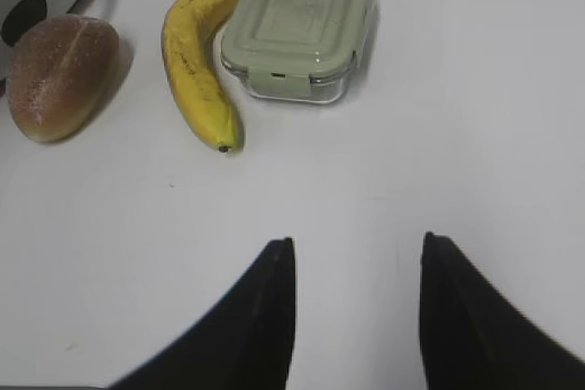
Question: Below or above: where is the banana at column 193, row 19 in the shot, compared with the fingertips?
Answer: The banana at column 193, row 19 appears above the fingertips in the shot.

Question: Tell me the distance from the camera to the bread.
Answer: Approximately 400 mm.

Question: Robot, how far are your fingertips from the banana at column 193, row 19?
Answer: I'd put it at 371 mm.

